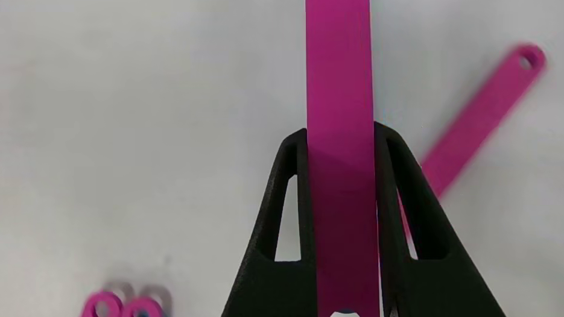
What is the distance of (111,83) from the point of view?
8.74 inches

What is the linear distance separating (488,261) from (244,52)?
0.161 m

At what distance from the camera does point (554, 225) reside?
0.174m

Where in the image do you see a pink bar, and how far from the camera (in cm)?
(338, 115), 11.9 cm

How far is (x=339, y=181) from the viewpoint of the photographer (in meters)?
0.118

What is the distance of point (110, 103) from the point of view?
221 millimetres

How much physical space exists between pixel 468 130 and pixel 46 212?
0.222 m

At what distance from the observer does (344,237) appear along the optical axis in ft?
0.384

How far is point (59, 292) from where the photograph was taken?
21.2 cm

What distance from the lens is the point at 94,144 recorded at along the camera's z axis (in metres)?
0.219

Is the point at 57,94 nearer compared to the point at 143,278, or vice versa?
the point at 143,278

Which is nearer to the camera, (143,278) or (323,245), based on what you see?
(323,245)

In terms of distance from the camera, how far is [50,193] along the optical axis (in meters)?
0.220

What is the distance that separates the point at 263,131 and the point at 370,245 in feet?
0.338

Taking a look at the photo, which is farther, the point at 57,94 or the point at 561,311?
the point at 57,94

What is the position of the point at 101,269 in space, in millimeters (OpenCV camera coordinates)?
(-93, 58, 209)

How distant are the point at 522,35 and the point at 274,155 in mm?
139

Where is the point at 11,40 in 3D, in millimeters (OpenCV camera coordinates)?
(-156, -69, 236)
